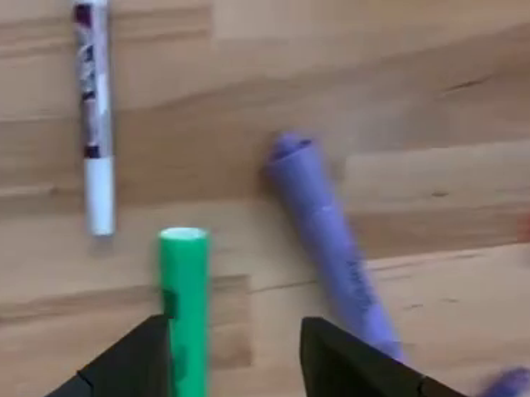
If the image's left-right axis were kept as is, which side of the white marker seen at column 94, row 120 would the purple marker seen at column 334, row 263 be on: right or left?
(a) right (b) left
(a) right
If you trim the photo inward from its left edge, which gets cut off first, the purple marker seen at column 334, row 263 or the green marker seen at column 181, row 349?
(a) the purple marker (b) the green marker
(b) the green marker
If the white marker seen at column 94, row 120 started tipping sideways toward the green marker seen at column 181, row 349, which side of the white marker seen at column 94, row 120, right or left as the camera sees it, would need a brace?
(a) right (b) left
(a) right
